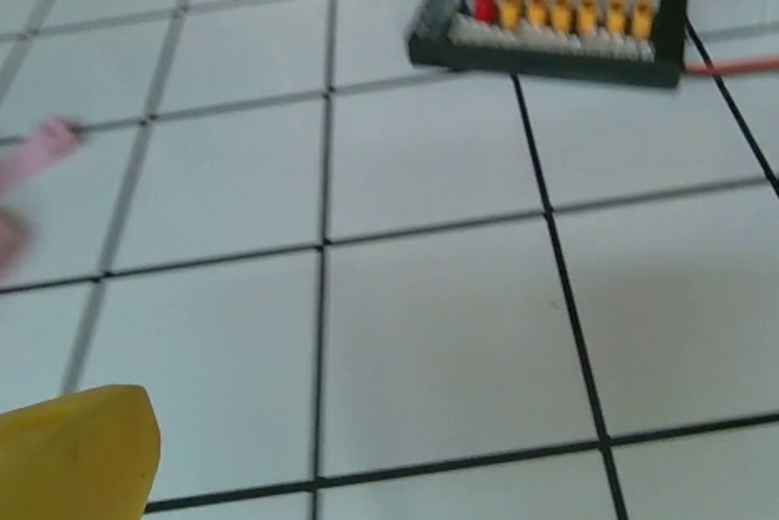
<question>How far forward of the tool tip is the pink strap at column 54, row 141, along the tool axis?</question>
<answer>252 millimeters more.</answer>
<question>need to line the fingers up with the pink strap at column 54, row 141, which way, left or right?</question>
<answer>Looks like left.</answer>
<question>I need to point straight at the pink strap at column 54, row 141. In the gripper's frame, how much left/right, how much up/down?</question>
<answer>It's 220 millimeters to the left and 68 millimeters down.</answer>
